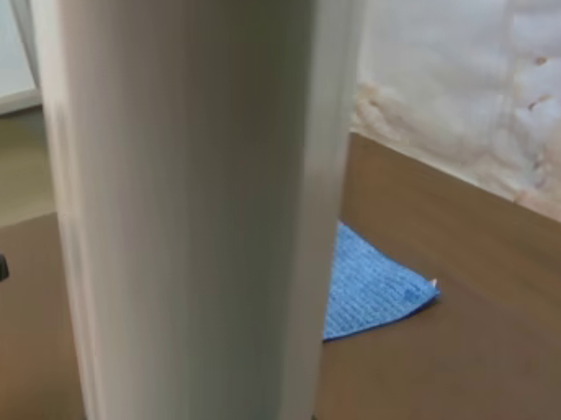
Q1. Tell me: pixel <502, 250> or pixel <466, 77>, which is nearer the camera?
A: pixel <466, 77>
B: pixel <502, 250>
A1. B

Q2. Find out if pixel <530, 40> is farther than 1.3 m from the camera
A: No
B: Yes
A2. A

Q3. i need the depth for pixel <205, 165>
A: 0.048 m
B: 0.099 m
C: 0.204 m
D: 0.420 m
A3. A

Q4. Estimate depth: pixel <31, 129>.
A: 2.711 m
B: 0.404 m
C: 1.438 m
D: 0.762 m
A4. C

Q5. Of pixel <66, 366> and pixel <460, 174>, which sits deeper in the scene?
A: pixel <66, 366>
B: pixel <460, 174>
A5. B

